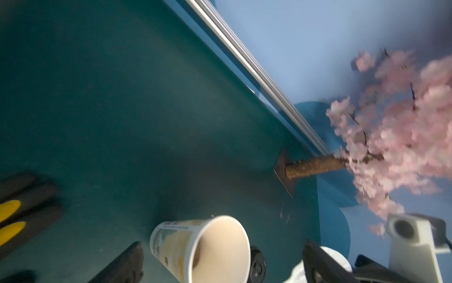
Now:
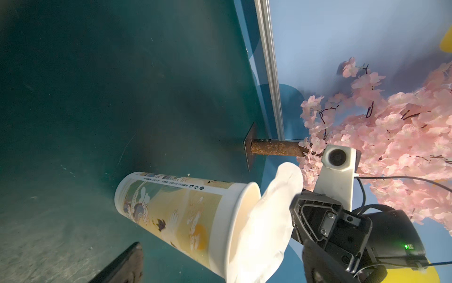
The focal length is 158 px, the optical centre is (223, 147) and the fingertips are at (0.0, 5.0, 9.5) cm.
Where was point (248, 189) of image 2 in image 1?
[213, 223]
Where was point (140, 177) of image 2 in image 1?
[162, 226]
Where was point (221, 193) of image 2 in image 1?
[193, 229]
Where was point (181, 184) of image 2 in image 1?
[178, 226]
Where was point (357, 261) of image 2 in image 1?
out of view
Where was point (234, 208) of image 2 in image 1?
[195, 241]
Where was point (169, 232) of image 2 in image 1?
[169, 265]
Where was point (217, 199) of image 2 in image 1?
[190, 235]
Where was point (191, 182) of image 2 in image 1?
[184, 224]
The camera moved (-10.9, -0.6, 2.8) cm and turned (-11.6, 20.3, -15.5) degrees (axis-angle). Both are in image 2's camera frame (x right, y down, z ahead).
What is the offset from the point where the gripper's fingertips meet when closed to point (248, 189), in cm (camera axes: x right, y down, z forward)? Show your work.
Same point in image 1: (213, 223)
Lens distortion: small
Corrected for the turn = (213, 223) rotated by (11.6, -20.3, 15.5) degrees = (139, 179)
Disparity in x = 139 - 248 = -109 px
Pixels from centre = 139 - 223 = -84 px
Depth = (focal length * move right - pixels from centre * move ahead) / disparity = (158 * (-10.9) - (-84) * 2.8) / (-109) = (-1722.2 - (-235.2)) / (-109) = -1487 / (-109) = 13.6 cm
Right of the camera ~ 2.1 cm
Down from the camera ~ 3.4 cm
Offset = (right, down, depth) - fingertips = (2.1, 3.4, 13.6) - (0.0, 5.0, 9.5) = (2.1, -1.6, 4.1) cm
Between the fingers? no
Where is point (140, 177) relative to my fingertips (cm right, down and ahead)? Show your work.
Same point in image 1: (162, 226)
Lens distortion: small
Corrected for the turn = (162, 226) rotated by (11.6, -20.3, 15.5) degrees = (73, 174)
Disparity in x = 73 - 140 = -67 px
Pixels from centre = 73 - 223 = -150 px
Depth = (focal length * move right - pixels from centre * move ahead) / disparity = (158 * (-10.9) - (-150) * 2.8) / (-67) = (-1722.2 - (-420)) / (-67) = -1302.2 / (-67) = 19.4 cm
Right of the camera ~ -10.2 cm
Down from the camera ~ 3.5 cm
Offset = (right, down, depth) - fingertips = (-10.2, 3.5, 19.4) - (0.0, 5.0, 9.5) = (-10.2, -1.5, 9.9) cm
Between the fingers? no
